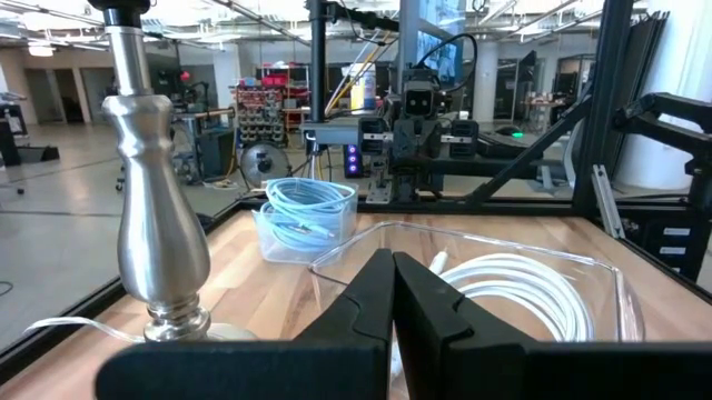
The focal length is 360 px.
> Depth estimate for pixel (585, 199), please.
About 0.71 m.
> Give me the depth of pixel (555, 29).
About 3.83 m.
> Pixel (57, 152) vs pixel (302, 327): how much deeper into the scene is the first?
About 4.63 m.
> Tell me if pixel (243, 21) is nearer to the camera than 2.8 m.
No.
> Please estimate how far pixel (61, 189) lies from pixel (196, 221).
About 5.01 m.
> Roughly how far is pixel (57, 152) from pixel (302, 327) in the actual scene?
About 6.28 m.
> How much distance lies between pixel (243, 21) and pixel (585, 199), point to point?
About 4.44 m.
